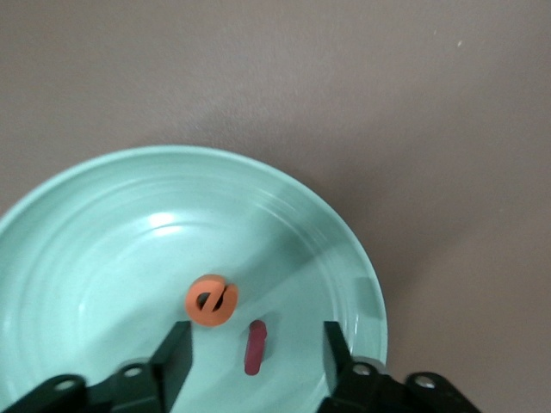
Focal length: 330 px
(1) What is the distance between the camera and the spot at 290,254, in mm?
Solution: 169 millimeters
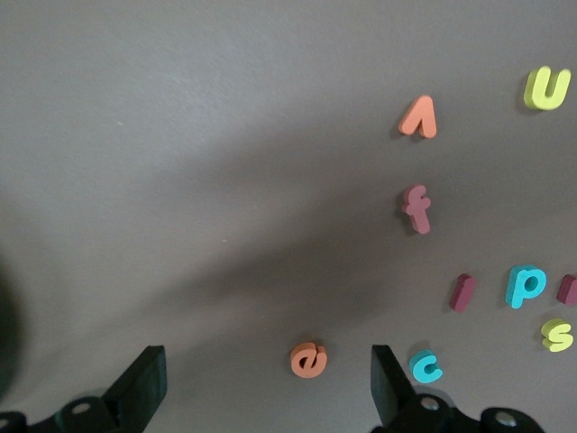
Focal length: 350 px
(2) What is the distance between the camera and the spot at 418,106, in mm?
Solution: 210 millimeters
